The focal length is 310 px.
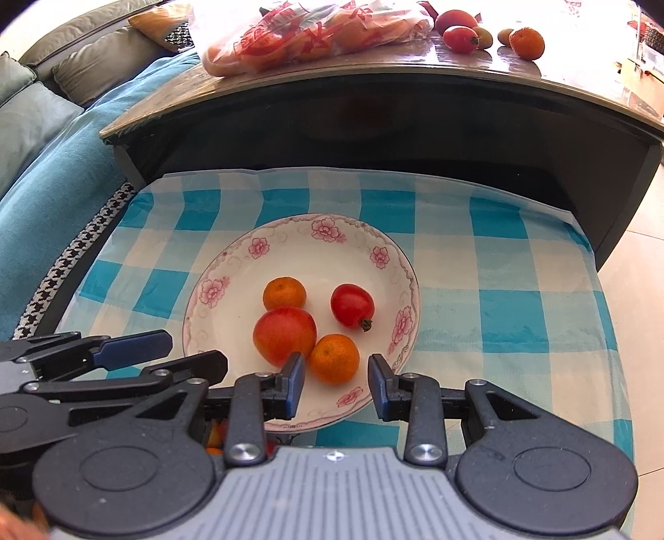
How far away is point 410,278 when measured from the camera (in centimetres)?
21.7

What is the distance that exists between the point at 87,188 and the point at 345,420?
17.02 inches

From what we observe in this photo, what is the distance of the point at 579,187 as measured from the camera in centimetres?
23.4

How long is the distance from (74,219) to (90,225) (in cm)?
2.7

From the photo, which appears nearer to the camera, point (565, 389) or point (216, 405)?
point (216, 405)

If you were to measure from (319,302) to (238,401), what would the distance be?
0.173m

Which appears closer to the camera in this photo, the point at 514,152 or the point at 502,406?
the point at 502,406

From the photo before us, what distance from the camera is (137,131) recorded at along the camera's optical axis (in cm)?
26.5

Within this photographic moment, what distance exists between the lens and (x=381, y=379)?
0.108 metres

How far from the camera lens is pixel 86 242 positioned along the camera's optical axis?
1.026 feet

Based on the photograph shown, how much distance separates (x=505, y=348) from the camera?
0.203 metres

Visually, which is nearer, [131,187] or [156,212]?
[156,212]

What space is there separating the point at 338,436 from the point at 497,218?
0.245 metres

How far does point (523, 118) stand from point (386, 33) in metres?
0.147

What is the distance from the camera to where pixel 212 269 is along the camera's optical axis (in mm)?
255

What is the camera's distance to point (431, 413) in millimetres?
72

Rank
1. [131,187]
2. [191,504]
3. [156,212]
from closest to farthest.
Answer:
[191,504]
[156,212]
[131,187]

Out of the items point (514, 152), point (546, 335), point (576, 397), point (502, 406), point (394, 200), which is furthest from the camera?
point (394, 200)

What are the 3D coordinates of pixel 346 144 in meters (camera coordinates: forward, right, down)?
(0.274, 0.010, -0.139)

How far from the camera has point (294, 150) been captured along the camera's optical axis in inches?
11.48

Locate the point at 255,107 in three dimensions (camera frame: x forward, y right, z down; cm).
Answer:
(24.6, -7.6, -17.0)

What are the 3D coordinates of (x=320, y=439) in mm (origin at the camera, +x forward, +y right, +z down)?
(196, -11, 105)

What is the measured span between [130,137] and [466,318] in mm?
412
